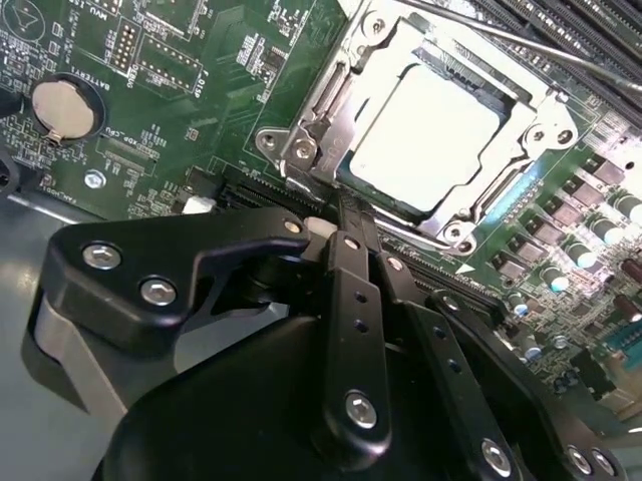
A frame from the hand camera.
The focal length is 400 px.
Distance (the surface at column 558, row 102, the cpu cover at column 323, row 141) - 3 in
lens-to-surface at column 273, row 453 distance - 2 in
the cpu cover at column 323, row 141 camera depth - 5 in
the surface at column 265, row 190 observed depth - 6 in
the surface at column 135, row 364 distance from viewpoint - 3 in
camera-nearest of the surface at column 462, row 77 and the surface at column 111, row 330 - the surface at column 111, row 330
lens-to-surface at column 558, row 102 distance - 5 in
